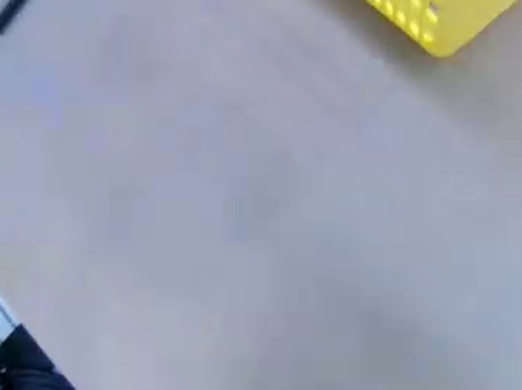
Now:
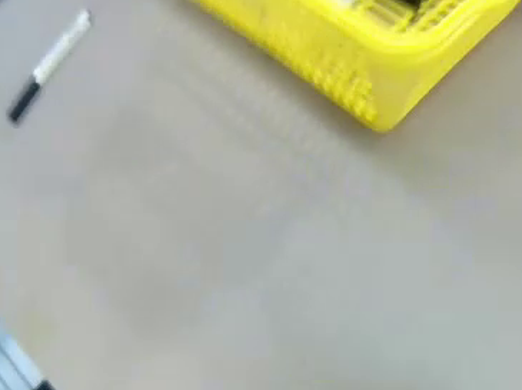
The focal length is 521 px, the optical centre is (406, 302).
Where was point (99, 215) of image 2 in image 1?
[89, 137]
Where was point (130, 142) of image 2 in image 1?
[130, 52]
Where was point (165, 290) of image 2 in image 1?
[164, 229]
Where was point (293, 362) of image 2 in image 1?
[313, 321]
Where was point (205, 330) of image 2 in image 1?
[210, 279]
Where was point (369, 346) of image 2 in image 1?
[403, 308]
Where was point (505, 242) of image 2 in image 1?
out of view
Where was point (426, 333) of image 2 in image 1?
[469, 298]
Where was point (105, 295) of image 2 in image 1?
[93, 232]
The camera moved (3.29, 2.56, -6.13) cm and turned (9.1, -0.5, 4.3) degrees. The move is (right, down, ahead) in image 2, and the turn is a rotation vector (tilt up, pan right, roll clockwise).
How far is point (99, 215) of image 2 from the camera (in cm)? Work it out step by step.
Same point in image 1: (89, 137)
Lens distortion: too large to triangulate
Depth: about 40.4 cm
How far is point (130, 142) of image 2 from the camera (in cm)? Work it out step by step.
Same point in image 1: (130, 52)
Lens distortion: too large to triangulate
Depth: about 41.2 cm
